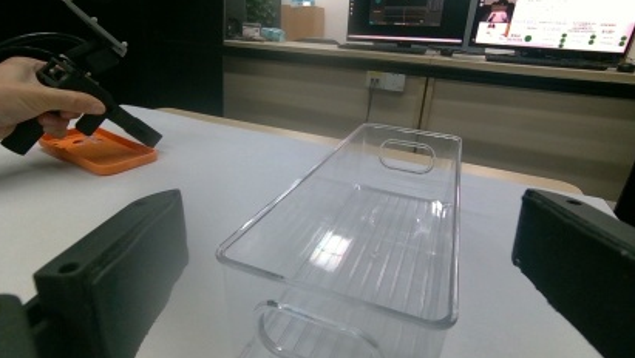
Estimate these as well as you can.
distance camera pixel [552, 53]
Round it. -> 147 cm.
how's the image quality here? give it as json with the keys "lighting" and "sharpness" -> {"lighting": "indoor light with some glare on shiny plastic", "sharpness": "a bit soft"}
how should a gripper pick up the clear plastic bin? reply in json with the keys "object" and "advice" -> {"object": "clear plastic bin", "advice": "grip it gently by the rim or a handle cutout and keep it level"}
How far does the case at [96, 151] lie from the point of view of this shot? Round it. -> 43 cm.
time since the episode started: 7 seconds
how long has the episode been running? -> 7 seconds
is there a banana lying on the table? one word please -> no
